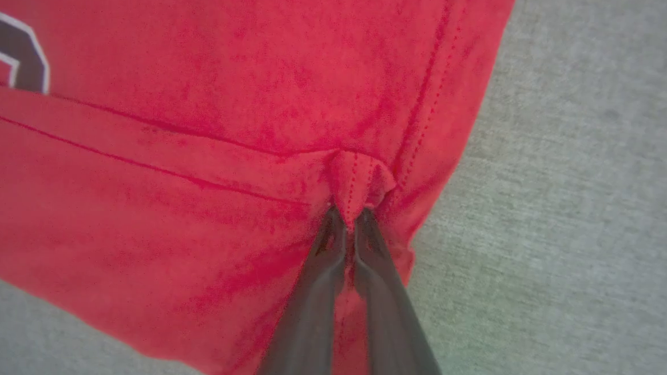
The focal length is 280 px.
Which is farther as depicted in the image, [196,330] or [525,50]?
[196,330]

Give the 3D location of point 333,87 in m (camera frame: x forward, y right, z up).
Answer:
(0.087, 0.000, 0.031)

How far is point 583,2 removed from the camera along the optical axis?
0.07 metres

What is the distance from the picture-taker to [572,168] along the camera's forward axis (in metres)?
0.08

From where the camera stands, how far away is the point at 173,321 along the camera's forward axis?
108 millimetres

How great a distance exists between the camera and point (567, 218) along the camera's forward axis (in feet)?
0.27

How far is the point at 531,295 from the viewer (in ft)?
0.29

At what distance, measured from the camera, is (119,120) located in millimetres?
98

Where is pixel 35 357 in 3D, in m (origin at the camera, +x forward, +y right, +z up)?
(0.130, -0.143, -0.082)

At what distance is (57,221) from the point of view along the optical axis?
10.8 cm

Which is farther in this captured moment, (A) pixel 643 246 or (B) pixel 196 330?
(B) pixel 196 330

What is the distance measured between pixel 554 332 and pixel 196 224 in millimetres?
125

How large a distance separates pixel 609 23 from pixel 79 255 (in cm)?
19.5

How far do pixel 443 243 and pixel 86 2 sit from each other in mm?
143

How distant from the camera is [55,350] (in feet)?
0.41

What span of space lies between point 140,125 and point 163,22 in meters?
0.04

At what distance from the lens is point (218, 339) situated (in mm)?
106

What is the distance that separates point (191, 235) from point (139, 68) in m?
0.06

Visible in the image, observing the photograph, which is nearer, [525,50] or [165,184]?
[525,50]

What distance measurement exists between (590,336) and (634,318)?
1.5cm

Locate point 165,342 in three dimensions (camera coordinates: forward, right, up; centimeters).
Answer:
(10.9, -6.5, -6.0)
